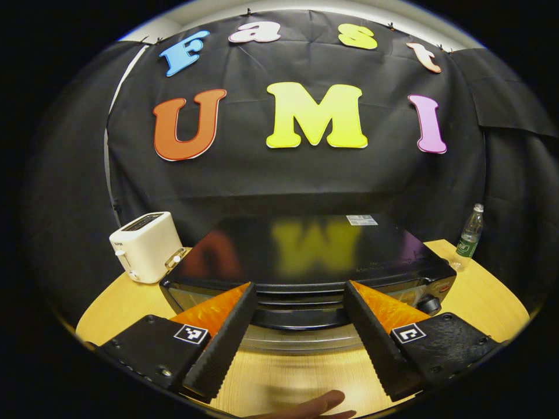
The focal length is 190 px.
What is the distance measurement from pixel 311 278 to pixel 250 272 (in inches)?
2.28

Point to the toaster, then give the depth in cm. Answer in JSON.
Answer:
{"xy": [148, 246], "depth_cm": 36.0}

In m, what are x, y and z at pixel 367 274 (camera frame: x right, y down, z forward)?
(0.078, 0.067, 0.144)

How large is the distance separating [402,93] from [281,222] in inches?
28.02

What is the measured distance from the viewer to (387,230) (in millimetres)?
225

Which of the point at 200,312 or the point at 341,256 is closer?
the point at 200,312

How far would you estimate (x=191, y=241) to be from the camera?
2.081 ft

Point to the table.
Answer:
(478,297)

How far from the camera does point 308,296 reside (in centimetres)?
13.4

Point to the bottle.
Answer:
[470, 231]

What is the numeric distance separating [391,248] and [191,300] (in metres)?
0.226

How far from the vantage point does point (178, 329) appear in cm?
6.2

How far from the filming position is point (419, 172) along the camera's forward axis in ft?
1.704

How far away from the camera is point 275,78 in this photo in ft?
1.588

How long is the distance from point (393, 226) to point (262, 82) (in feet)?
2.036

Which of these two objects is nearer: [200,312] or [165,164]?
[200,312]

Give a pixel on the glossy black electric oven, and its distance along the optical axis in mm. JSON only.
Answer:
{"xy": [305, 256], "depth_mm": 187}

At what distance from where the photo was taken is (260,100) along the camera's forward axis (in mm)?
503

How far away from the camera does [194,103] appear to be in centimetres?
50.6

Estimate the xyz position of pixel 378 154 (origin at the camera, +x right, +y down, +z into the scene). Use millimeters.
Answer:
(315, -208, 519)
